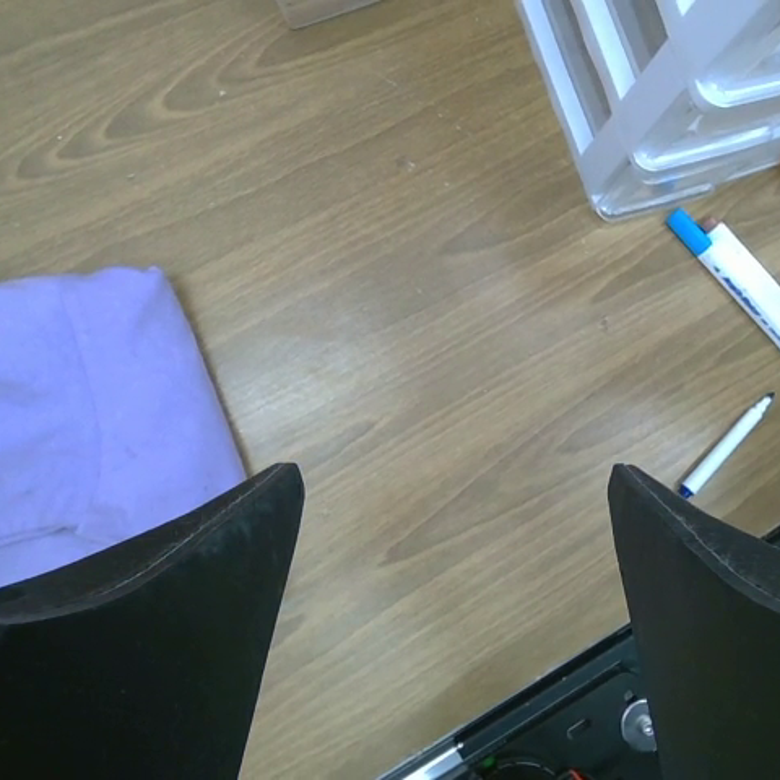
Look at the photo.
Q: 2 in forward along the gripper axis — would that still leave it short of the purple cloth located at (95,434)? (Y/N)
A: Y
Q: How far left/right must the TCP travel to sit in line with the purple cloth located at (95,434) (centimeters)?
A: left 18.3 cm
